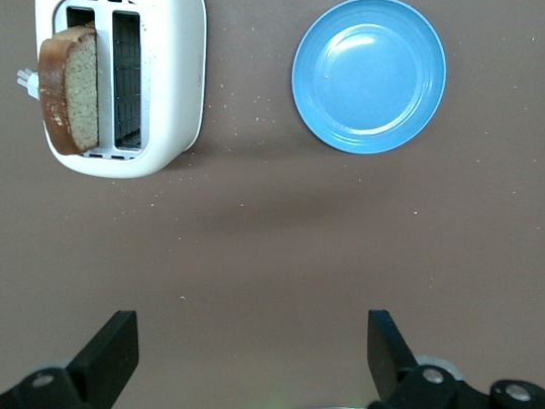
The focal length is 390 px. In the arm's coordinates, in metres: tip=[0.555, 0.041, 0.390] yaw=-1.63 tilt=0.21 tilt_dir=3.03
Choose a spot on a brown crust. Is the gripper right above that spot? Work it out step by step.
Brown crust: at (57, 49)
Spot straight below the gripper: (273, 133)
Gap right in the picture ≈ -0.163 m
Gap up in the picture ≈ 0.114 m
Picture right, in the arm's axes = (cos(yaw), sin(yaw)) = (cos(-1.63), sin(-1.63)) = (-0.059, -0.998)
Picture up, in the arm's axes = (-sin(yaw), cos(yaw)) = (0.998, -0.059)
Move = gap right × picture right + gap up × picture up = -0.163 × (-0.059, -0.998) + 0.114 × (0.998, -0.059) = (0.123, 0.156) m
Target = tip + move = (0.555, 0.041) + (0.123, 0.156) = (0.678, 0.197) m
Length of the move = √(0.123² + 0.156²) = 0.199 m
Lined up (within 0.02 m)? 0.199 ≥ 0.02, so no
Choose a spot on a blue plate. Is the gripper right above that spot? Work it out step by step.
Blue plate: at (368, 76)
Spot straight below the gripper: (273, 133)
Gap right in the picture ≈ 0.129 m
Gap up in the picture ≈ 0.075 m
Picture right, in the arm's axes = (cos(yaw), sin(yaw)) = (cos(-1.63), sin(-1.63)) = (-0.059, -0.998)
Picture up, in the arm's axes = (-sin(yaw), cos(yaw)) = (0.998, -0.059)
Move = gap right × picture right + gap up × picture up = 0.129 × (-0.059, -0.998) + 0.075 × (0.998, -0.059) = (0.067, -0.133) m
Target = tip + move = (0.555, 0.041) + (0.067, -0.133) = (0.622, -0.092) m
Length of the move = √(0.067² + (-0.133)²) = 0.149 m
Lined up (within 0.02 m)? 0.149 ≥ 0.02, so no
